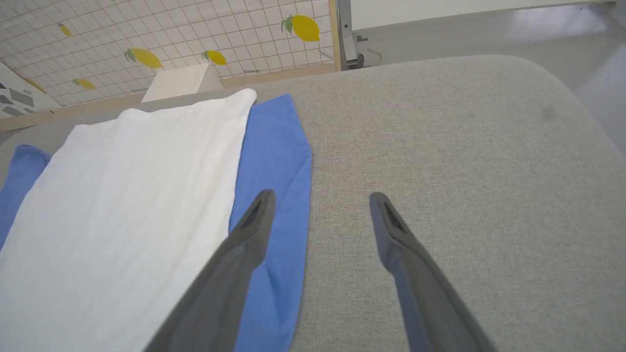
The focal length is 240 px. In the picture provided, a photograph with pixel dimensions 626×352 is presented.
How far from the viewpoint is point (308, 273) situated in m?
0.227

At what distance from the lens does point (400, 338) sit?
0.195 m

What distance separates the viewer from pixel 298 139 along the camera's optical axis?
31.0cm

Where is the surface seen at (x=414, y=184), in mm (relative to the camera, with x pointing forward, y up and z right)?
(260, -10, 110)

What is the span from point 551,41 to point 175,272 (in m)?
1.290

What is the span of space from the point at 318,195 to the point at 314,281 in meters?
0.088

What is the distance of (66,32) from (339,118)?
107.1 cm

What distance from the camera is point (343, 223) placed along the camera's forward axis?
9.71 inches

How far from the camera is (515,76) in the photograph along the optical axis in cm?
32.9

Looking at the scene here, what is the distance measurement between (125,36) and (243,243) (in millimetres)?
1068

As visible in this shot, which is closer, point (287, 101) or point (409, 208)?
point (409, 208)

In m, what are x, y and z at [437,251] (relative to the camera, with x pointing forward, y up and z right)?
(0.225, -0.072, 0.117)

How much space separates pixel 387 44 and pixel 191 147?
89.7cm

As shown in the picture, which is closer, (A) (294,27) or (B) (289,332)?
(B) (289,332)

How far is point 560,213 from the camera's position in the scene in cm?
22.7

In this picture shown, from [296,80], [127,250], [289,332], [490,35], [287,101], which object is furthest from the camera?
[490,35]

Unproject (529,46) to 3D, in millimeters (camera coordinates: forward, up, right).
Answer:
(819, 455, 766)

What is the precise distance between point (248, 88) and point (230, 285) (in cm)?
40.3

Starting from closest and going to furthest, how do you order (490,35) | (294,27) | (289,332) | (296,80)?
(289,332) → (296,80) → (294,27) → (490,35)

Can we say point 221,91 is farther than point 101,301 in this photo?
Yes

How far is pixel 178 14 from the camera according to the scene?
0.740m

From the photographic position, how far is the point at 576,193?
234 millimetres

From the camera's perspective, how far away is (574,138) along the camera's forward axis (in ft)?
0.872
